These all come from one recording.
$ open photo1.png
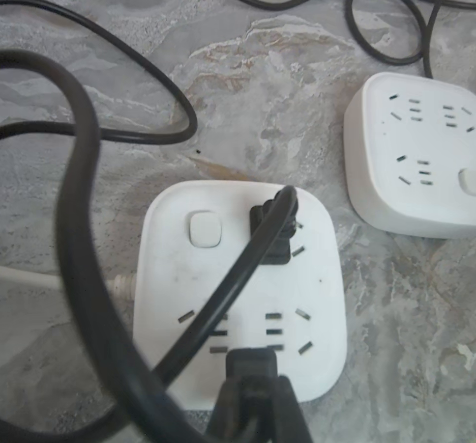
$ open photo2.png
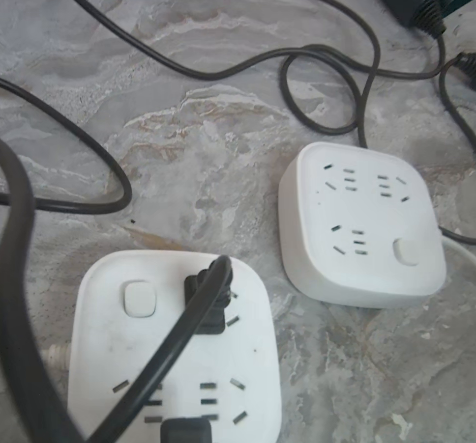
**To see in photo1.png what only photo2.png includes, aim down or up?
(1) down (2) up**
2

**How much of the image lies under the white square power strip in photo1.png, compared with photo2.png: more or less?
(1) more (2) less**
1

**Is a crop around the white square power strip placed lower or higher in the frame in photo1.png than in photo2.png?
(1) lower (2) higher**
2

